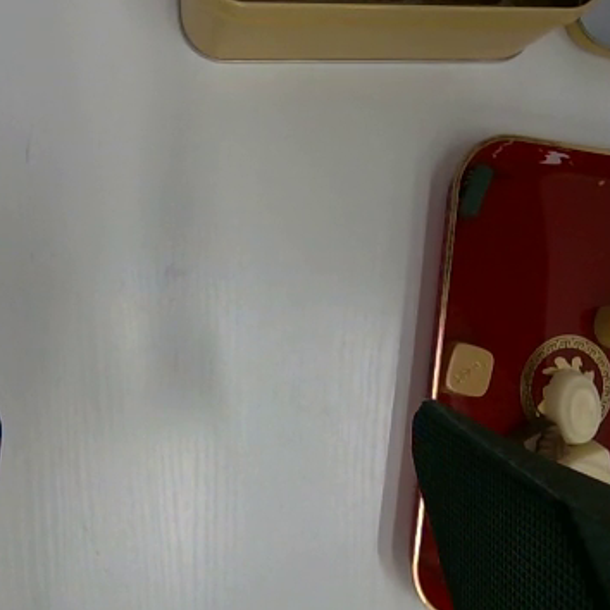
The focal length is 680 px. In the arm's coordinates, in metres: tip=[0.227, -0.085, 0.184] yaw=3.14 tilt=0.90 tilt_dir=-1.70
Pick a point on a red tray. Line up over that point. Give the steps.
Red tray: at (581, 230)
Going straight down, the gripper lands at: (151, 380)
Offset right in the image: about 0.223 m
Offset up in the image: about 0.077 m
Image right, in the arm's axes = (cos(yaw), sin(yaw)) = (cos(3.14), sin(3.14)) = (-1.000, 0.002)
Image up, in the arm's axes = (-sin(yaw), cos(yaw)) = (-0.002, -1.000)
Move = offset right * image right + offset up * image up = 0.223 * (-1.000, 0.002) + 0.077 * (-0.002, -1.000) = (-0.223, -0.077) m
Goal = tip + move = (0.227, -0.085) + (-0.223, -0.077) = (0.004, -0.162) m
Distance to move = sqrt((-0.223)^2 + (-0.077)^2) = 0.236 m
Lined up to begin with (within 0.02 m)? 0.236 >= 0.02, so no
